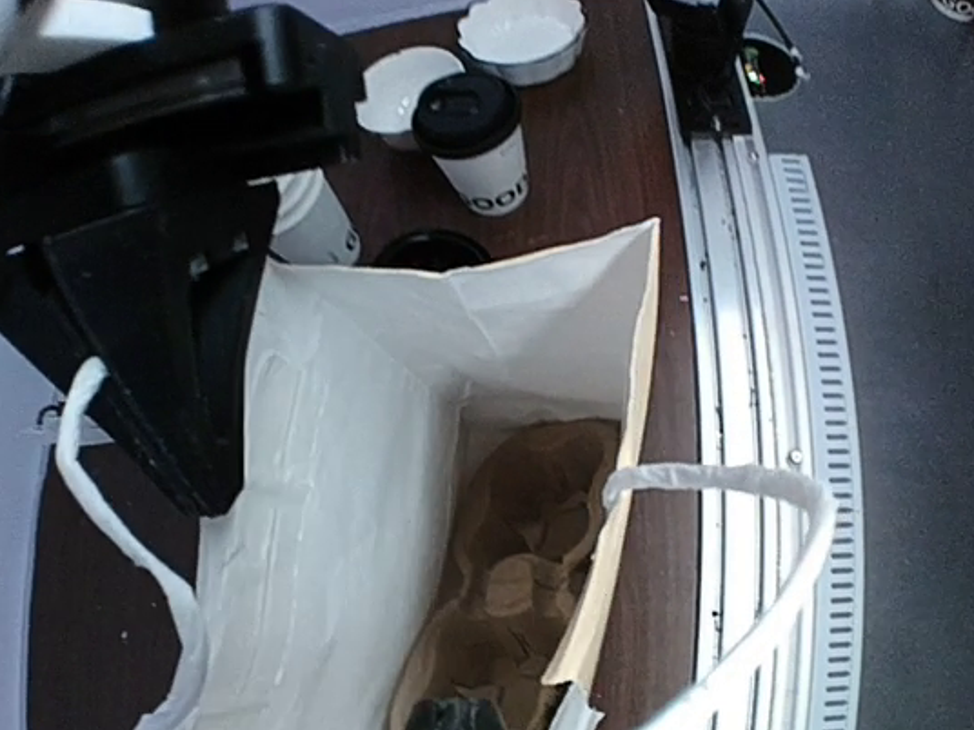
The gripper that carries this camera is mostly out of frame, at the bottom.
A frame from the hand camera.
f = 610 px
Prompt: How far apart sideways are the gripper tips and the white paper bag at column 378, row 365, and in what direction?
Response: left: 0.032m

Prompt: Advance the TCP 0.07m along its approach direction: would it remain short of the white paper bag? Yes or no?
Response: yes

